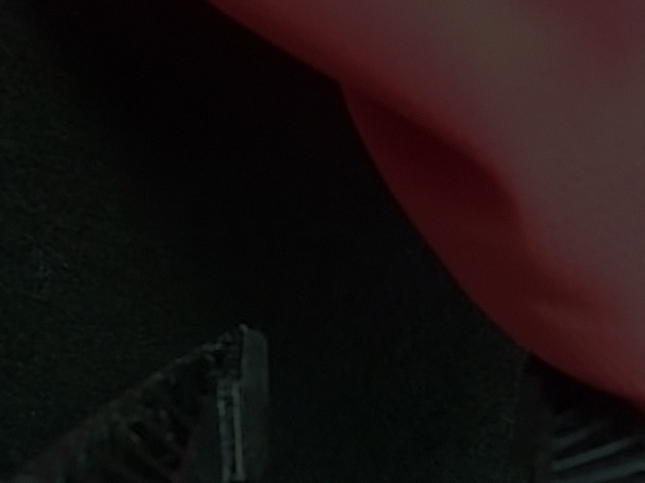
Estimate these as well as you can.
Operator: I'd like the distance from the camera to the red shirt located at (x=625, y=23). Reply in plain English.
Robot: The camera sees the red shirt located at (x=625, y=23) at a depth of 4.2 inches.
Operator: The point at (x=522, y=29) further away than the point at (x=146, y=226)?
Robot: no
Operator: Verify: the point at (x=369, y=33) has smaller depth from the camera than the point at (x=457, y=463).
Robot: yes
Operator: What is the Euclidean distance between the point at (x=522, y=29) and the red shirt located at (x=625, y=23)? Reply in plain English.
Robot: The 3D distance between the point at (x=522, y=29) and the red shirt located at (x=625, y=23) comes to 0.4 inches.
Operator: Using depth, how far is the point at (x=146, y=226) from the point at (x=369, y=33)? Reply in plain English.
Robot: Between the point at (x=146, y=226) and the point at (x=369, y=33), the distance is 2.6 inches.
